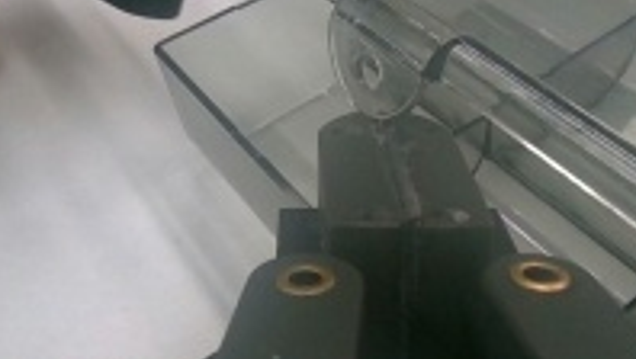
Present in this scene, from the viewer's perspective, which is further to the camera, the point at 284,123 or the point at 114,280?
the point at 284,123

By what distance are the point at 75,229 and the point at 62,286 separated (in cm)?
2.0

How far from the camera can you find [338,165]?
0.093 m

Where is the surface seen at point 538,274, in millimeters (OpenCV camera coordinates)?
(23, 10, 73)

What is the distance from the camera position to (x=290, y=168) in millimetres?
204

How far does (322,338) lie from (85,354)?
128mm

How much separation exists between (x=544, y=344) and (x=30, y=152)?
7.87 inches

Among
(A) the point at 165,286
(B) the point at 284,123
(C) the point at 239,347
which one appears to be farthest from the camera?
(B) the point at 284,123

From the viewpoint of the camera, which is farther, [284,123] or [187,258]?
[284,123]

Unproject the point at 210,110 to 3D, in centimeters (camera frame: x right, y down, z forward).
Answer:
(-2.4, -1.6, 15.8)

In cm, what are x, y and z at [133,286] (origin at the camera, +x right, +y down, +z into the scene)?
(-4.9, 2.8, 18.5)

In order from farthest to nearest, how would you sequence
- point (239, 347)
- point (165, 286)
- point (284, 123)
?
point (284, 123)
point (165, 286)
point (239, 347)

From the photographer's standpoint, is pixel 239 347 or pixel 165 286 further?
pixel 165 286

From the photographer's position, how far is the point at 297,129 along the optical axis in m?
0.213

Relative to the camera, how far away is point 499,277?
0.234 feet

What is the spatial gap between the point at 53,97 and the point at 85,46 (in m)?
0.028

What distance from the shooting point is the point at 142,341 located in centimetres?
17.4

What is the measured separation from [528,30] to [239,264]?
124 mm

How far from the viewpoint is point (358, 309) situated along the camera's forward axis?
6.7 centimetres

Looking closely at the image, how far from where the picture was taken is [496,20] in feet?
0.773

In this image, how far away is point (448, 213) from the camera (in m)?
0.080

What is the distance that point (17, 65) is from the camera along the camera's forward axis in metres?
0.257
